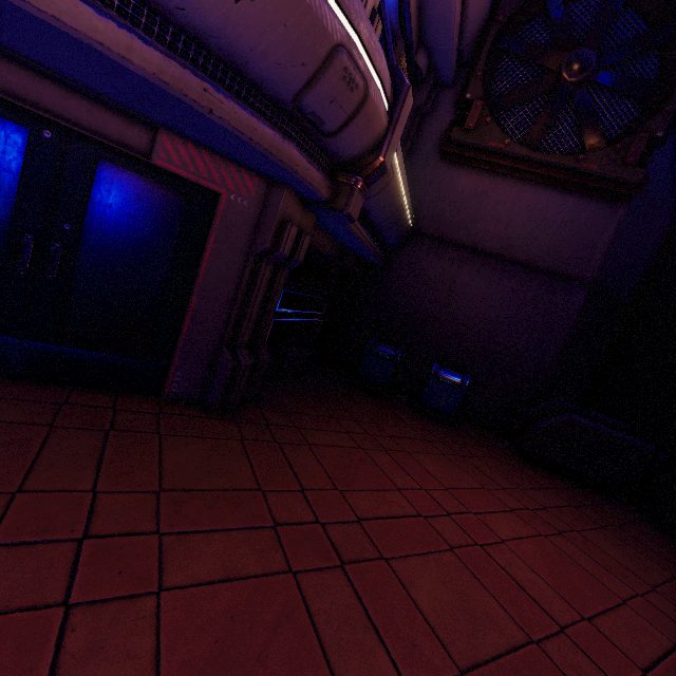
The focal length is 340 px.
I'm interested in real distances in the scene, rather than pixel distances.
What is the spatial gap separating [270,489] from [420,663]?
1.74 m

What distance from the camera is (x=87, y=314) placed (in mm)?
3689

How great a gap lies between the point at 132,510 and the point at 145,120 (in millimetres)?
3552

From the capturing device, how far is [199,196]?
12.5 feet

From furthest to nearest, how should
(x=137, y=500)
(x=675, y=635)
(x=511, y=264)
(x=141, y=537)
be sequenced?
(x=511, y=264), (x=675, y=635), (x=137, y=500), (x=141, y=537)

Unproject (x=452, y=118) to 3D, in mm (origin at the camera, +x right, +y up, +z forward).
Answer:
(2882, 5512, 8500)

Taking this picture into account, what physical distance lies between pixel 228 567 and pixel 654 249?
12.1 metres

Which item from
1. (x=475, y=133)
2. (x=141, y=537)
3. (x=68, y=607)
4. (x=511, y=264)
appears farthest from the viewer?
(x=511, y=264)

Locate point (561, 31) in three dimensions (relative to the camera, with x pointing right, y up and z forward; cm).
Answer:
(478, 657, 724)

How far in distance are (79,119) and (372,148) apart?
2.98 meters

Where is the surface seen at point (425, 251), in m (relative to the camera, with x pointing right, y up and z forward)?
(2.28, 2.25, 8.83)

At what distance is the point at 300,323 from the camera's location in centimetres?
748

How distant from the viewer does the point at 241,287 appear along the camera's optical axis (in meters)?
4.18

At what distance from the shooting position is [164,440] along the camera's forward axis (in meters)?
3.42

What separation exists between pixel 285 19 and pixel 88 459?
12.5ft

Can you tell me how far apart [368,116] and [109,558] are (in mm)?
4350

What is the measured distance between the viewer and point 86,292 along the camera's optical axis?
11.9 ft

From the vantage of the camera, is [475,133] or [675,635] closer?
[675,635]

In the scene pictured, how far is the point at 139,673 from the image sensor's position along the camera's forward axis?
1.62 metres

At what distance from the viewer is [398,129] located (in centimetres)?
416

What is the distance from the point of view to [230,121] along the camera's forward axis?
2.80 m

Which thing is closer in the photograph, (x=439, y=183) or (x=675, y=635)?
(x=675, y=635)

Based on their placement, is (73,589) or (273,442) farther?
(273,442)
